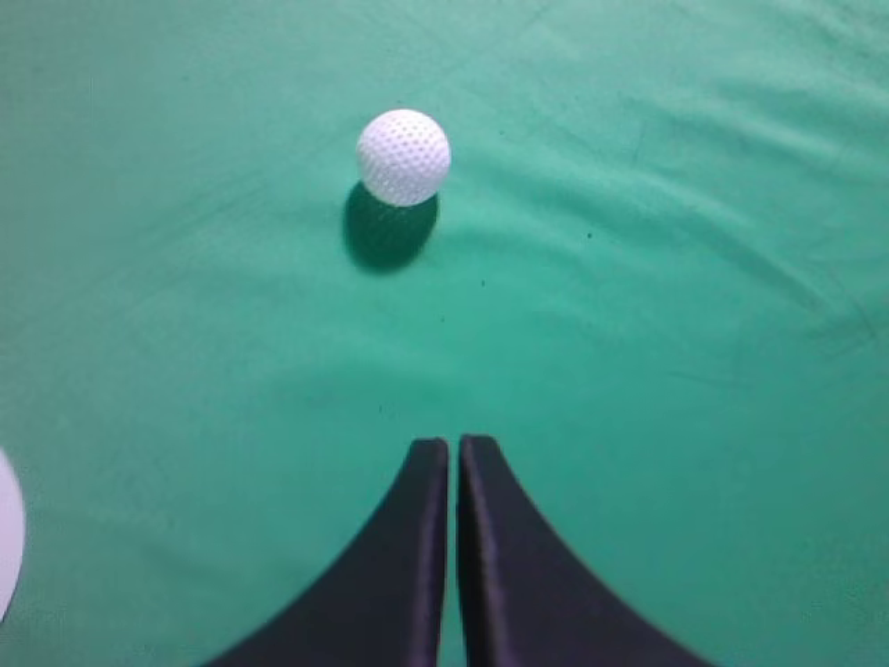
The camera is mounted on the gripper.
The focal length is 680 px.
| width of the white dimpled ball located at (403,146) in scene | 4 cm. |
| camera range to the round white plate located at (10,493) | 27 cm. |
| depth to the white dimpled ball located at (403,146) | 27 cm. |
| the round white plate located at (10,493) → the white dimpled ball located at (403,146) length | 20 cm. |
